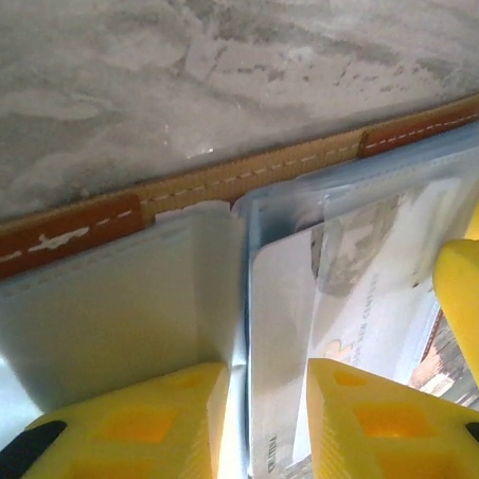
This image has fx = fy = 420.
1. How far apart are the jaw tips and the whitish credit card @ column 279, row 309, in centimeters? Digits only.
2.0
